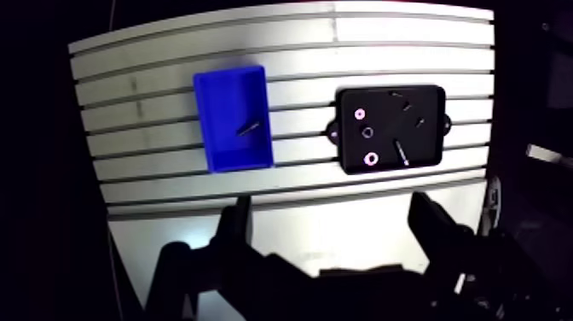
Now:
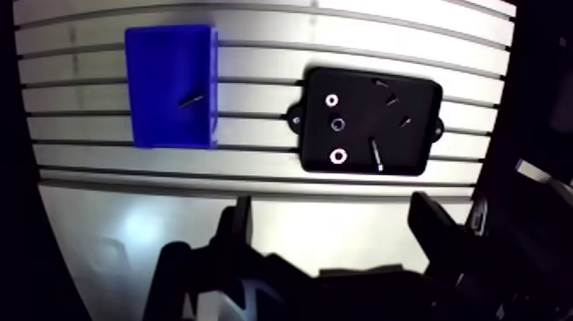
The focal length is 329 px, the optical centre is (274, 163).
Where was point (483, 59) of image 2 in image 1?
[473, 60]
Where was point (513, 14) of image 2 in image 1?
[492, 18]
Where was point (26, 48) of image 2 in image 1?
[88, 99]
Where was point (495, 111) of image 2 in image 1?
[491, 101]
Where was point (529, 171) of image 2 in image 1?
[540, 154]
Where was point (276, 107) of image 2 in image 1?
[317, 125]
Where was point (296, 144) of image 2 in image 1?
[336, 154]
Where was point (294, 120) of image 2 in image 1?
[332, 135]
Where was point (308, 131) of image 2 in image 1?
[345, 142]
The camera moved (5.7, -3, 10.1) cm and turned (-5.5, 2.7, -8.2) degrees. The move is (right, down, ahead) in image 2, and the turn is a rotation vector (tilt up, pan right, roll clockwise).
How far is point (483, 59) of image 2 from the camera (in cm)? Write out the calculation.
In image 1: (473, 60)
Lens distortion: too large to triangulate
Depth ≈ 41.1 cm
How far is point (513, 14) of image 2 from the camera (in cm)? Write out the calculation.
In image 1: (492, 18)
Lens distortion: too large to triangulate
Depth ≈ 37.5 cm
